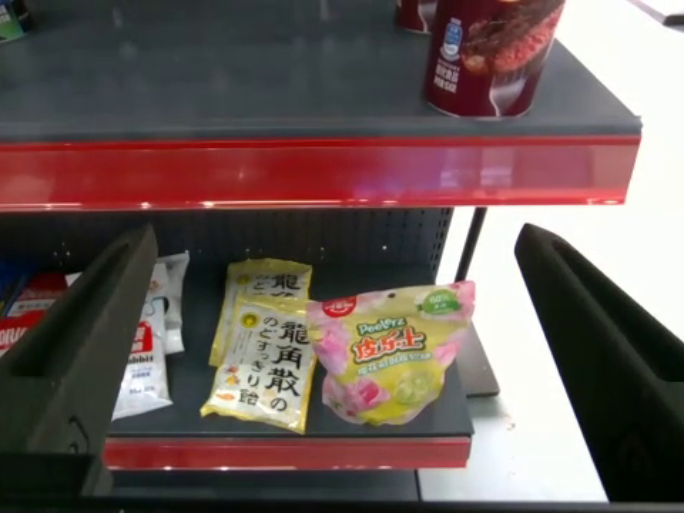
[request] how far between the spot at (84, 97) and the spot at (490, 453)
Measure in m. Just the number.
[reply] 1.179
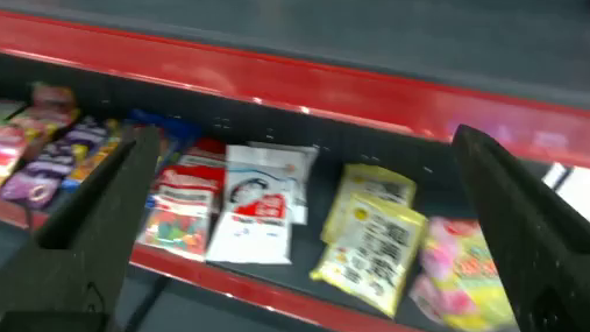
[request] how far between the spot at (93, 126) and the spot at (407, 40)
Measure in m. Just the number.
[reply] 0.763
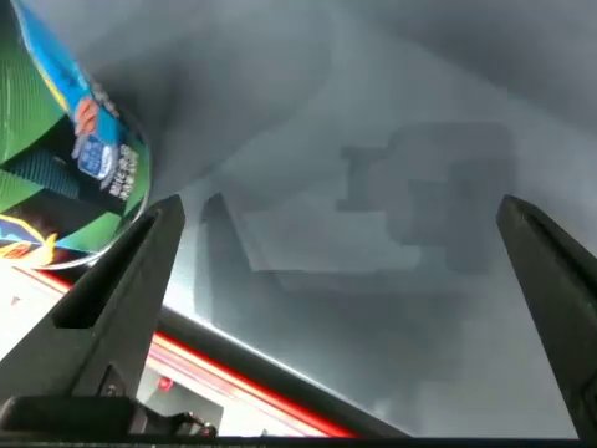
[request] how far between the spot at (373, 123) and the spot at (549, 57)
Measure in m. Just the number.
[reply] 0.083
